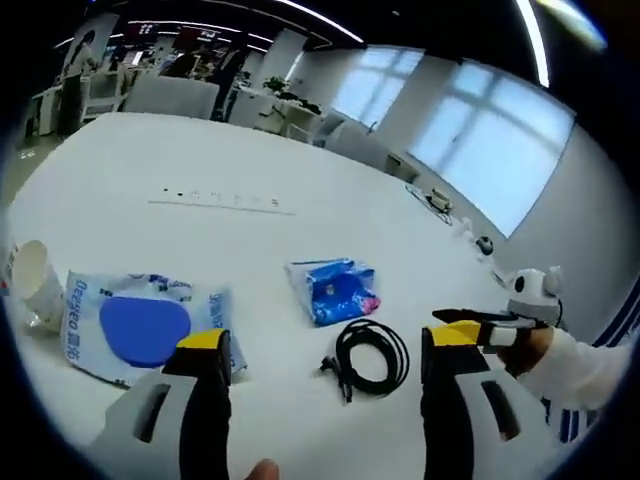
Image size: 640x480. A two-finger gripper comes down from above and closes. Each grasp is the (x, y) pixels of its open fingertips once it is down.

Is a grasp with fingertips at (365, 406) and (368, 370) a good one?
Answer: Yes

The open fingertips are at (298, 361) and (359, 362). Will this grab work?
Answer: Yes

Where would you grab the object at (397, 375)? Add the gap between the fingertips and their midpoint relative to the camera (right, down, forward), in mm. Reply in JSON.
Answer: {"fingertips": [[374, 374], [390, 400]], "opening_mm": 45, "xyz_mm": [72, 191, 213]}

